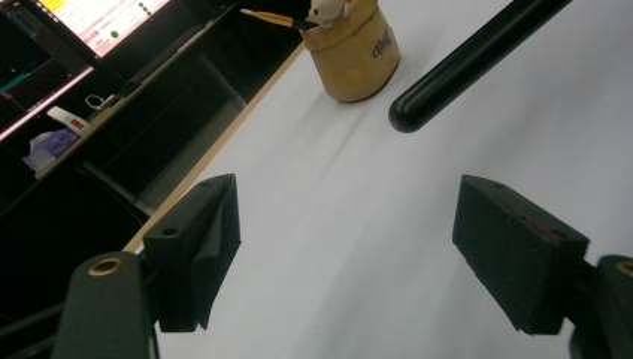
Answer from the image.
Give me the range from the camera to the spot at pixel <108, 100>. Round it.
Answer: Roughly 131 centimeters
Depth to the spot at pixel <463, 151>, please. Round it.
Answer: Roughly 20 centimeters
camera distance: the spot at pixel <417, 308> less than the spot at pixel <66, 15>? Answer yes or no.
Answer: Yes
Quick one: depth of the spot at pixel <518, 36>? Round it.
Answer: Roughly 10 centimeters
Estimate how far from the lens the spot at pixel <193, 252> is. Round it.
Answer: Roughly 7 centimeters
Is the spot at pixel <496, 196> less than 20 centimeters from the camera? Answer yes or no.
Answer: Yes
